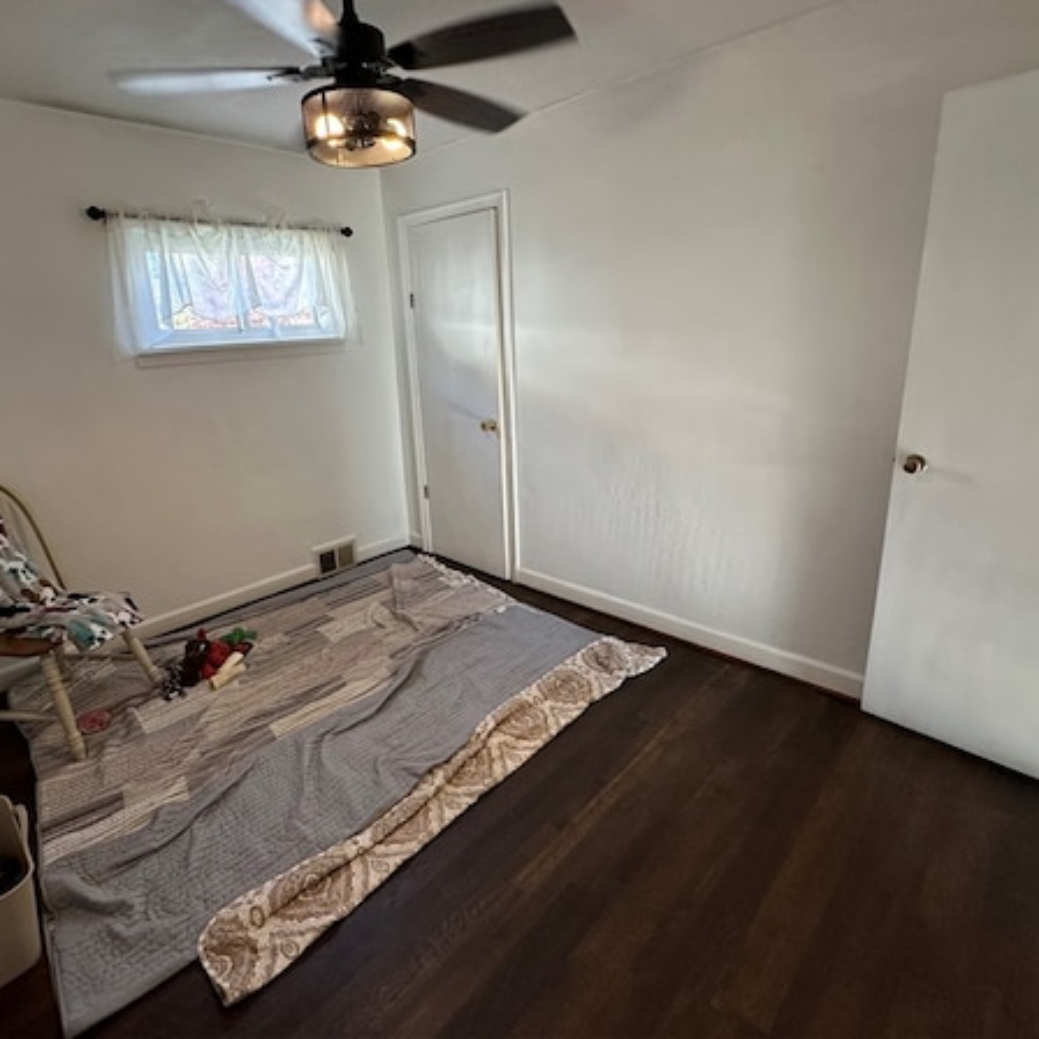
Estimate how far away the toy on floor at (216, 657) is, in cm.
249.8
